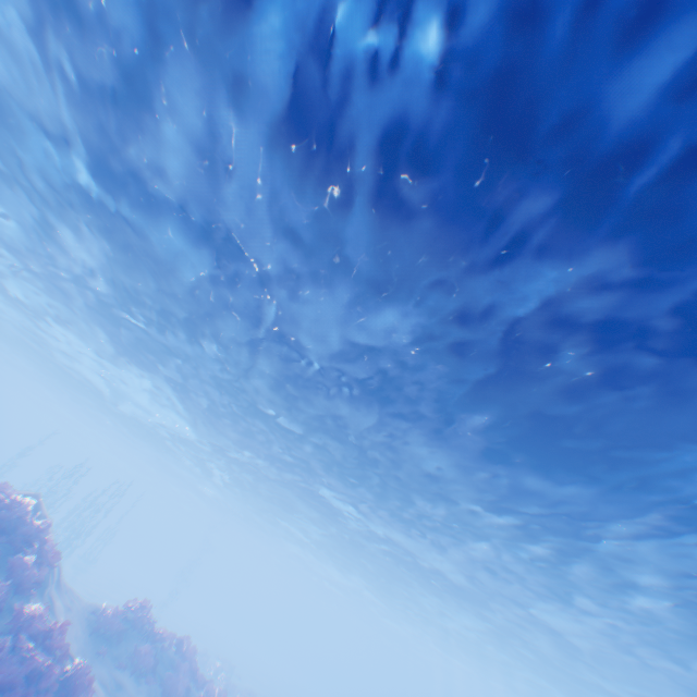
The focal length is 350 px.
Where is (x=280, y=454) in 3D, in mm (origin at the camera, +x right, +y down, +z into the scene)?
(-4422, 6898, 22641)

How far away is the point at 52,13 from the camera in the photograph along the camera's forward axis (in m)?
8.06

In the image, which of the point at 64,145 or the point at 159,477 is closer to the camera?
the point at 64,145

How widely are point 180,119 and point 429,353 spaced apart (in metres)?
8.76

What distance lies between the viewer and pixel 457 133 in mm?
6074

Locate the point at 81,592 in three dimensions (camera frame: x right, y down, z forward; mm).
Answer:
(-20954, 19161, 27312)

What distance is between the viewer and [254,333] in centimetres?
1377

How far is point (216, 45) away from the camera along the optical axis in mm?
6895

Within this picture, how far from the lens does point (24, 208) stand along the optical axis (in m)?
15.3

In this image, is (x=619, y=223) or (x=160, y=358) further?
(x=160, y=358)

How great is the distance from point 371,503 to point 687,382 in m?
17.3

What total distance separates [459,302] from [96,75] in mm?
10629

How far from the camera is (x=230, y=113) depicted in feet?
25.5

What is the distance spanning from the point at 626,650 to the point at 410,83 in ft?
92.5

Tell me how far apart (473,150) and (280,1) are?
4142mm

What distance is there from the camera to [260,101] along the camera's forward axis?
23.9 ft

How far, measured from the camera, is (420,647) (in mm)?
59969

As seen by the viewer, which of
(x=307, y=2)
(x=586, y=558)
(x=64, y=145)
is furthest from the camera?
(x=586, y=558)

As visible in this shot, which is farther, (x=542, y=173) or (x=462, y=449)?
(x=462, y=449)

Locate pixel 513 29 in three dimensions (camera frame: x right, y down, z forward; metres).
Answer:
(2.33, -4.50, 4.92)

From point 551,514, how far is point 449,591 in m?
18.8

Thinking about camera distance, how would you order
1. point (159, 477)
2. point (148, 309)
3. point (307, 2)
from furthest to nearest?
point (159, 477) > point (148, 309) > point (307, 2)

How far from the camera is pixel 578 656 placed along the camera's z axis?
76.4 feet
